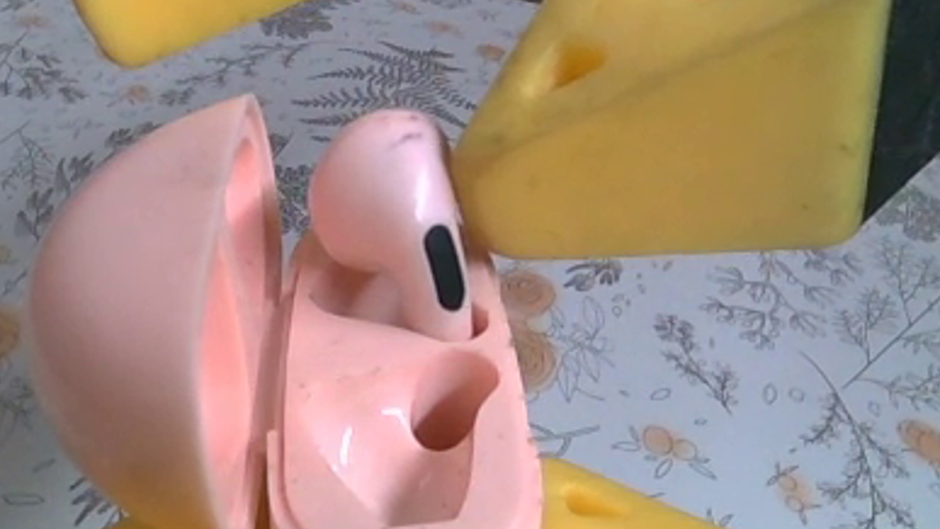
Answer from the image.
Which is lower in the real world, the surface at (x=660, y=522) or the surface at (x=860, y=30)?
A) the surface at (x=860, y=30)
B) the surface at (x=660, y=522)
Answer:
B
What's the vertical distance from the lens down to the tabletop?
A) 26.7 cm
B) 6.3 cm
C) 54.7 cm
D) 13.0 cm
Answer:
A
